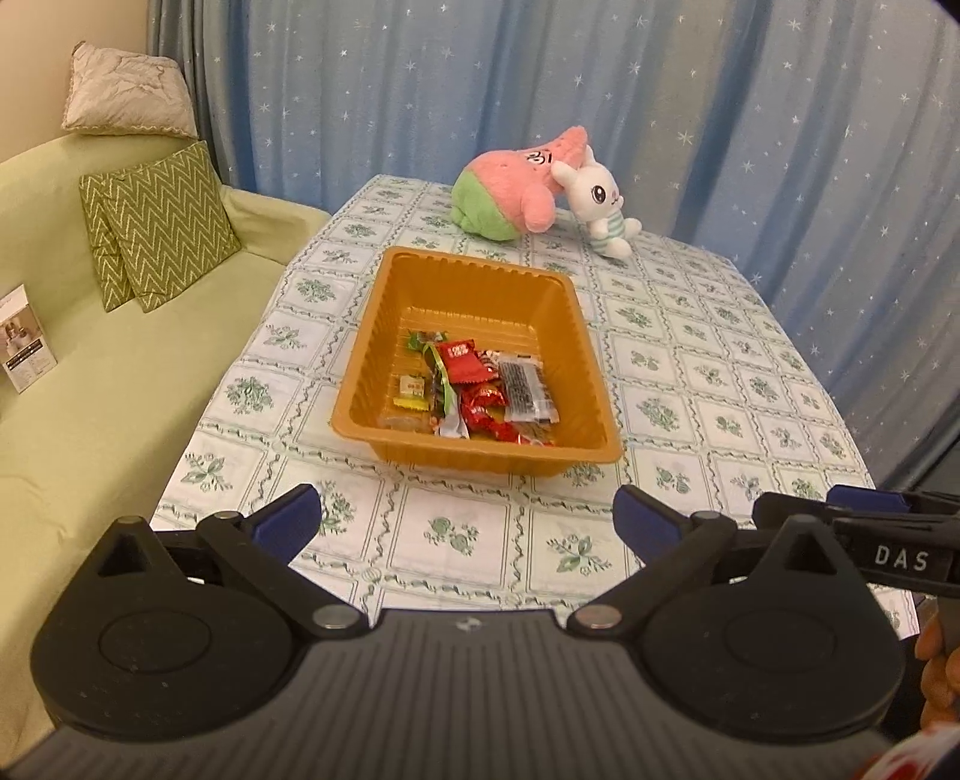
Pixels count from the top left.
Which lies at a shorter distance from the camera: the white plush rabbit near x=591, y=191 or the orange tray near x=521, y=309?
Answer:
The orange tray
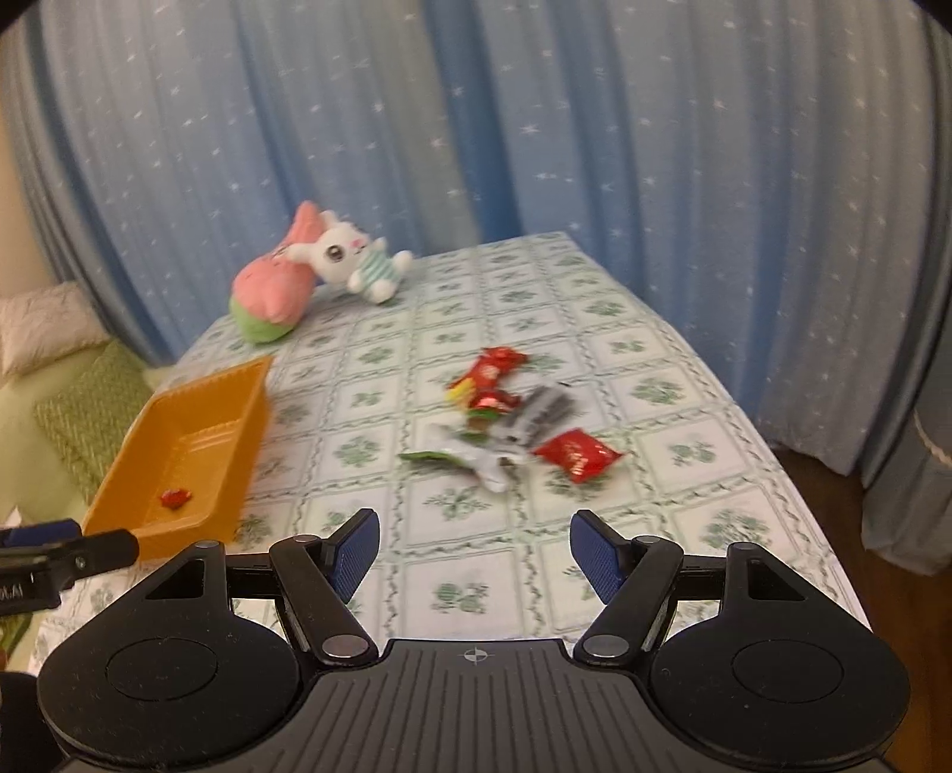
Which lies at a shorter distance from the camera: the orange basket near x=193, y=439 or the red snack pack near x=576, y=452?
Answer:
The red snack pack
